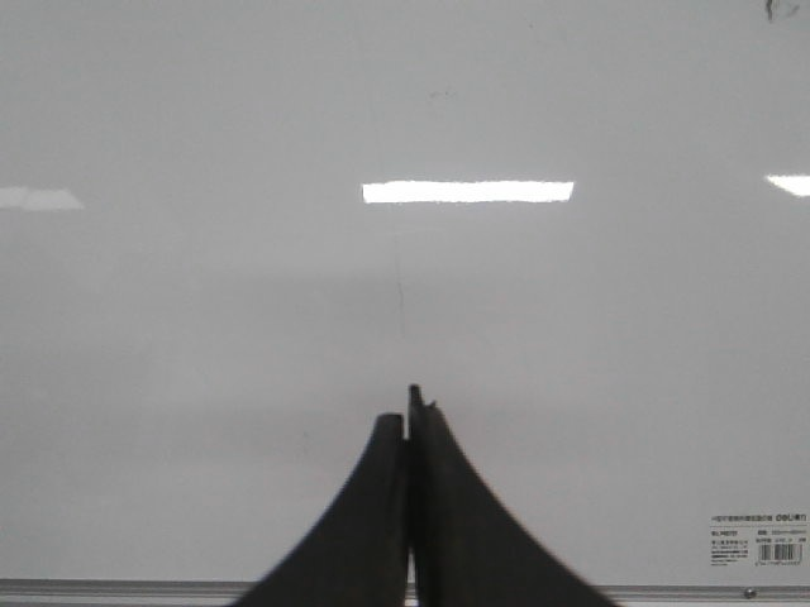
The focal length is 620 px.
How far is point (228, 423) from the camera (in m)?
0.323
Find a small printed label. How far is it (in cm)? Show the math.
Position in the image: (758, 543)
Opposite edges: (759, 514), (760, 566)
Span in the image = √((760 - 759)² + (566 - 514)²) = 52 px
Real span ≈ 2.9 cm
Depth = focal length · real span / span in the image = 620 · 2.9 / 52 = 34.6 cm
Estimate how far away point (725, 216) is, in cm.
30.6
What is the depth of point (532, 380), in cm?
31.6
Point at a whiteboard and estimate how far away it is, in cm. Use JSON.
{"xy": [191, 318], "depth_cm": 31.6}
